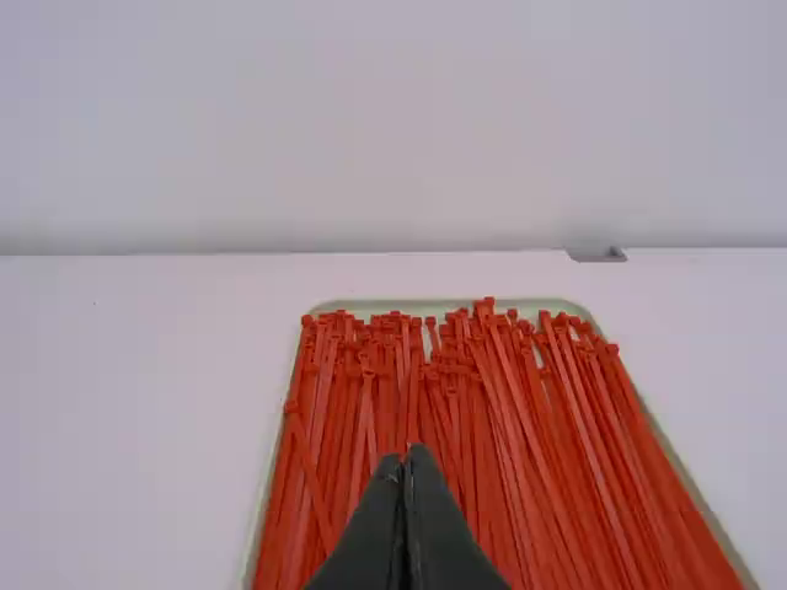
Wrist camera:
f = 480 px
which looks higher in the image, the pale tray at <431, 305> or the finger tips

the pale tray at <431, 305>

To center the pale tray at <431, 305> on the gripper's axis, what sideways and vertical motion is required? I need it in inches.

1.0 inches to the right; 5.4 inches down

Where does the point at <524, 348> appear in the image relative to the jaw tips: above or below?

above

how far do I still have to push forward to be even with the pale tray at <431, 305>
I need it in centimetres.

34.3 centimetres

